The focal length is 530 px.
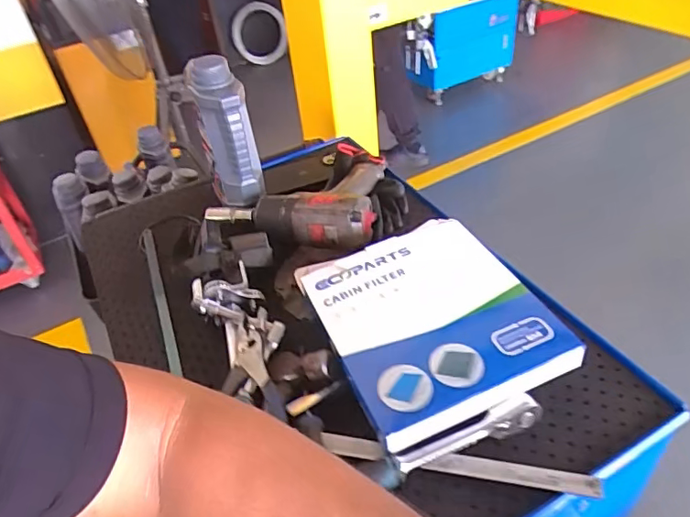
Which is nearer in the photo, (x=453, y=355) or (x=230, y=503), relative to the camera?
(x=230, y=503)

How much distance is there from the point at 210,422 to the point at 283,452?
4.6 cm

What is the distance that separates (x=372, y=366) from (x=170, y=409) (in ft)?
0.794

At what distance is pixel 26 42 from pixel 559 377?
7.311 feet

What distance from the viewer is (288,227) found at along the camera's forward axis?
722mm

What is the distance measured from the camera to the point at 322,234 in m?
0.698

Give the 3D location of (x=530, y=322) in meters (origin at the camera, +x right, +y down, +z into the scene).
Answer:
(0.182, 0.063, 0.524)

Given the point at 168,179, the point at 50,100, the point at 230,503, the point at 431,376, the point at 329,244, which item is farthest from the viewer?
the point at 50,100

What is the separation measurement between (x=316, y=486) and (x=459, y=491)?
21.8 cm

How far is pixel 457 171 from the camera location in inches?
104.21

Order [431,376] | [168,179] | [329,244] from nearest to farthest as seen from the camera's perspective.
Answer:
[431,376] → [329,244] → [168,179]

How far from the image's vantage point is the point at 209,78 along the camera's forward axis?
2.320ft

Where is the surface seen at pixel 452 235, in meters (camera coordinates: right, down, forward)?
(0.127, -0.028, 0.630)

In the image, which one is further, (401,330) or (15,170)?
(15,170)

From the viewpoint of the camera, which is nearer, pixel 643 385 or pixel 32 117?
pixel 643 385

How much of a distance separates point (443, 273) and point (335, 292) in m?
0.120

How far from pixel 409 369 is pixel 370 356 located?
0.137ft

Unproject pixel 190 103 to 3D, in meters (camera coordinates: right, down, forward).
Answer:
(-0.624, -0.626, 2.152)

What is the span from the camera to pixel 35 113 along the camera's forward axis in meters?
2.244

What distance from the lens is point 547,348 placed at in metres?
0.502

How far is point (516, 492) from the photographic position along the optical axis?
0.457 m

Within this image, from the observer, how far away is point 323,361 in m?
0.536

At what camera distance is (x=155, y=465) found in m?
0.301
